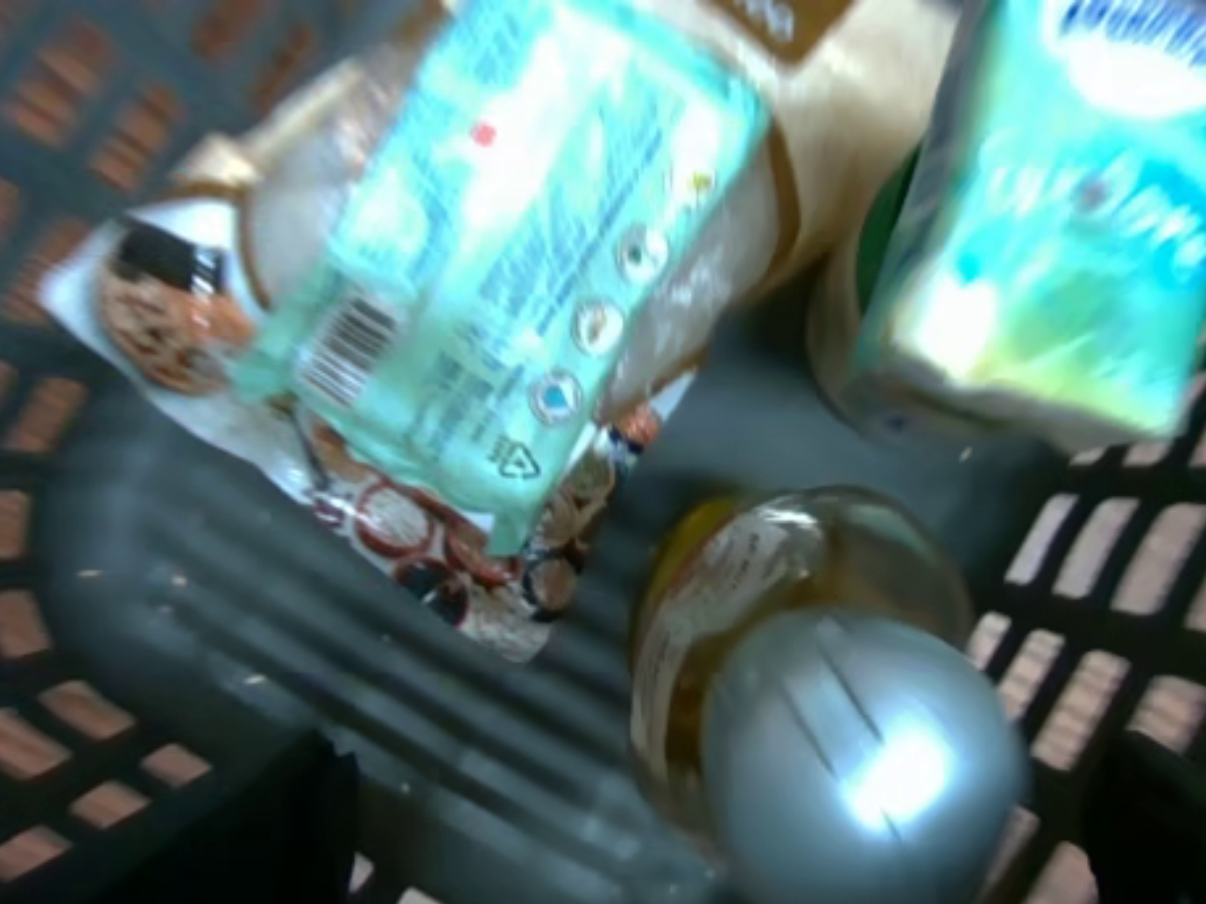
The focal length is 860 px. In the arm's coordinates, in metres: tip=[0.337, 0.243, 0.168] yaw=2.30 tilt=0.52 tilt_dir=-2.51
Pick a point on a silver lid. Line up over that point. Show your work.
Silver lid: at (863, 750)
Spot straight below the gripper: (685, 776)
Error right in the picture ≈ 0.015 m
Error up in the picture ≈ 0.008 m
Picture right, in the arm's axes = (cos(yaw), sin(yaw)) = (cos(2.30), sin(2.30)) = (-0.666, 0.746)
Picture up, in the arm's axes = (-sin(yaw), cos(yaw)) = (-0.746, -0.666)
Move = error right × picture right + error up × picture up = 0.015 × (-0.666, 0.746) + 0.008 × (-0.746, -0.666) = (-0.016, 0.006) m
Goal = tip + move = (0.337, 0.243) + (-0.016, 0.006) = (0.321, 0.249) m
Length of the move = √((-0.016)² + 0.006²) = 0.017 m
Already lined up (within 0.02 m)? 0.017 < 0.02, so yes
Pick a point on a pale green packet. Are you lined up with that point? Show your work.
Pale green packet: at (560, 158)
Spot straight below the gripper: (685, 776)
Error right in the picture ≈ -0.024 m
Error up in the picture ≈ 0.108 m
Picture right, in the arm's axes = (cos(yaw), sin(yaw)) = (cos(2.30), sin(2.30)) = (-0.666, 0.746)
Picture up, in the arm's axes = (-sin(yaw), cos(yaw)) = (-0.746, -0.666)
Move = error right × picture right + error up × picture up = -0.024 × (-0.666, 0.746) + 0.108 × (-0.746, -0.666) = (-0.065, -0.090) m
Goal = tip + move = (0.337, 0.243) + (-0.065, -0.090) = (0.272, 0.153) m
Length of the move = √((-0.065)² + (-0.090)²) = 0.111 m
Lined up (within 0.02 m)? 0.111 ≥ 0.02, so no
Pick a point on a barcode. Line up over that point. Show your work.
Barcode: at (356, 340)
Spot straight below the gripper: (685, 776)
Error right in the picture ≈ -0.070 m
Error up in the picture ≈ 0.070 m
Picture right, in the arm's axes = (cos(yaw), sin(yaw)) = (cos(2.30), sin(2.30)) = (-0.666, 0.746)
Picture up, in the arm's axes = (-sin(yaw), cos(yaw)) = (-0.746, -0.666)
Move = error right × picture right + error up × picture up = -0.070 × (-0.666, 0.746) + 0.070 × (-0.746, -0.666) = (-0.006, -0.099) m
Goal = tip + move = (0.337, 0.243) + (-0.006, -0.099) = (0.331, 0.144) m
Length of the move = √((-0.006)² + (-0.099)²) = 0.099 m
Already lined up (within 0.02 m)? 0.099 ≥ 0.02, so no
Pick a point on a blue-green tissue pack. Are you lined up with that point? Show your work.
Blue-green tissue pack: at (1062, 240)
Spot straight below the gripper: (685, 776)
Error right in the picture ≈ 0.063 m
Error up in the picture ≈ 0.076 m
Picture right, in the arm's axes = (cos(yaw), sin(yaw)) = (cos(2.30), sin(2.30)) = (-0.666, 0.746)
Picture up, in the arm's axes = (-sin(yaw), cos(yaw)) = (-0.746, -0.666)
Move = error right × picture right + error up × picture up = 0.063 × (-0.666, 0.746) + 0.076 × (-0.746, -0.666) = (-0.099, -0.004) m
Goal = tip + move = (0.337, 0.243) + (-0.099, -0.004) = (0.238, 0.239) m
Length of the move = √((-0.099)² + (-0.004)²) = 0.099 m
Lined up (within 0.02 m)? 0.099 ≥ 0.02, so no
